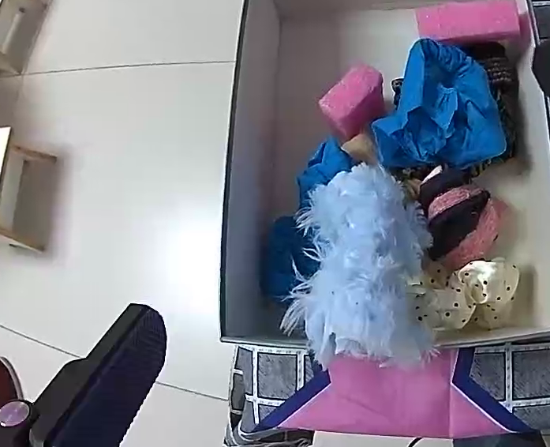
1. How far does the camera sit from the point at 7,116 in inches? Just the number.
51.5
2. Say the depth of the point at 277,166. Measure in inches. Just the number.
15.4
3. Where along the depth axis is the point at 488,386, counting from the camera in inches? Just the number.
12.3
4. Tell me which of the point at 300,157 and the point at 526,90 is more distant from the lens.
point at 300,157
5. Is the distance from the camera to the point at 339,231 greater than the distance to the point at 162,200? True or false?
False
